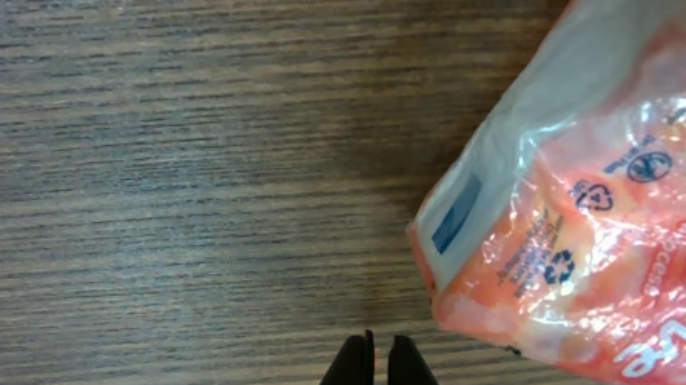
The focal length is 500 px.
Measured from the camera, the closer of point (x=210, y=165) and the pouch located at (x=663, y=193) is the pouch located at (x=663, y=193).
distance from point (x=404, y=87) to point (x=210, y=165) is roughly 3.4 cm
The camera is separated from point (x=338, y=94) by 7.6 cm.
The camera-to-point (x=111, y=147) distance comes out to 8.1 cm.
